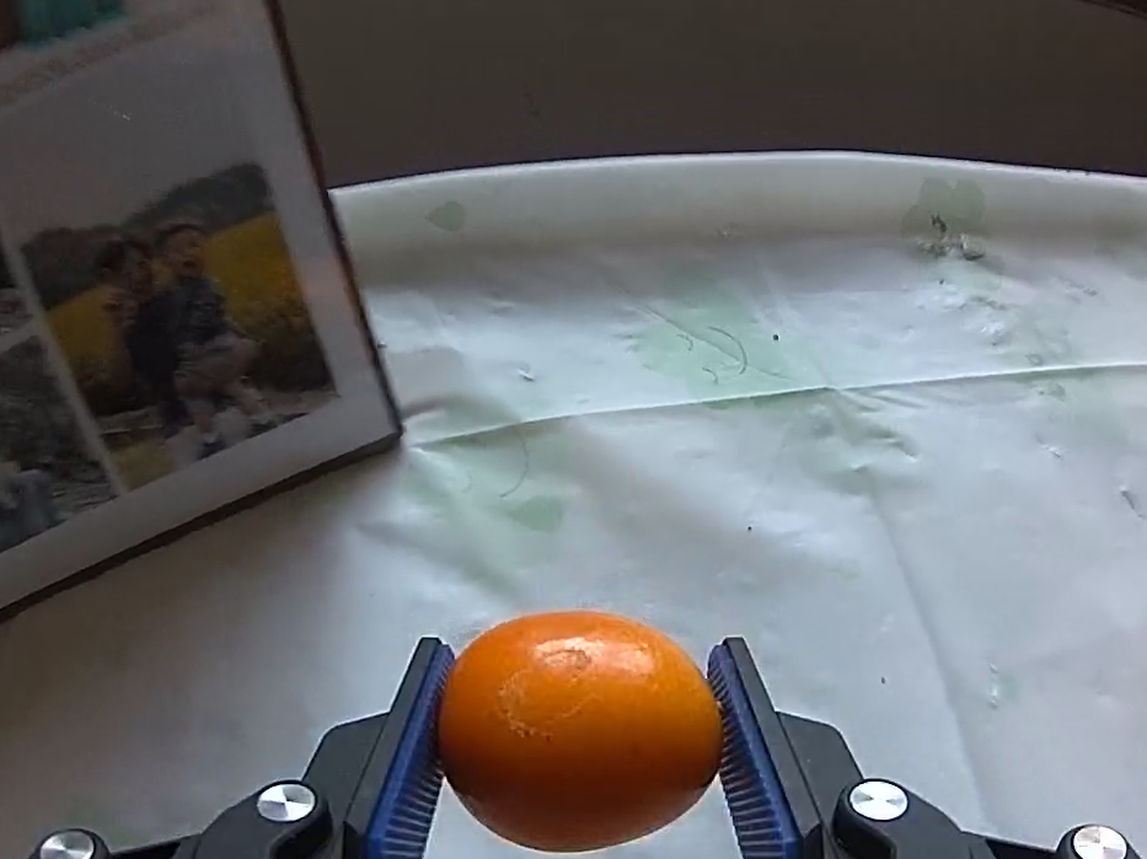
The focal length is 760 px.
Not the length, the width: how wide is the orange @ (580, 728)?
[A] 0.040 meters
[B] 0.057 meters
[A] 0.040 meters
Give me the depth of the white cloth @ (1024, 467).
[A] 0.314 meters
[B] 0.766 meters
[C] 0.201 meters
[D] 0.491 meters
[C] 0.201 meters
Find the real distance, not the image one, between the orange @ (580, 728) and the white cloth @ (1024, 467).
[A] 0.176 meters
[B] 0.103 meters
[A] 0.176 meters
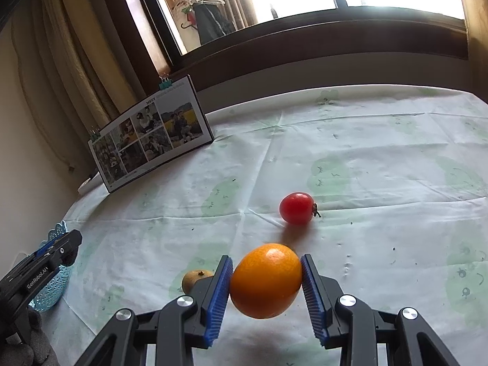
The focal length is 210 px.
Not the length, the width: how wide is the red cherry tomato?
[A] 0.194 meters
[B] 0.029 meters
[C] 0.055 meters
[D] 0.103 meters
[B] 0.029 meters
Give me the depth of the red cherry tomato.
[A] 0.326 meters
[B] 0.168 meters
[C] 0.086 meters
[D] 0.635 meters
[B] 0.168 meters
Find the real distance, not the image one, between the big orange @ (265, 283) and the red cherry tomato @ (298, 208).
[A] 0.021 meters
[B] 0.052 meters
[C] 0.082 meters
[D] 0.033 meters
[C] 0.082 meters
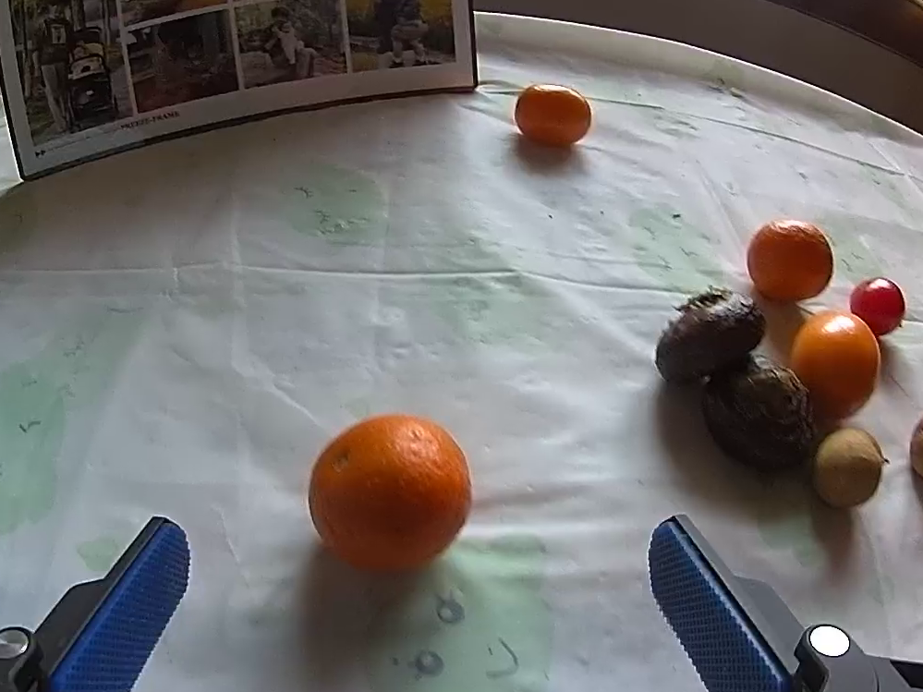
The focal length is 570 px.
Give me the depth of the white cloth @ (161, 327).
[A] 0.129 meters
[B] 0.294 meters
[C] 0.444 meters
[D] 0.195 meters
[D] 0.195 meters
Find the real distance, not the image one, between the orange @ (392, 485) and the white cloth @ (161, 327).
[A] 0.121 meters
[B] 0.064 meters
[A] 0.121 meters
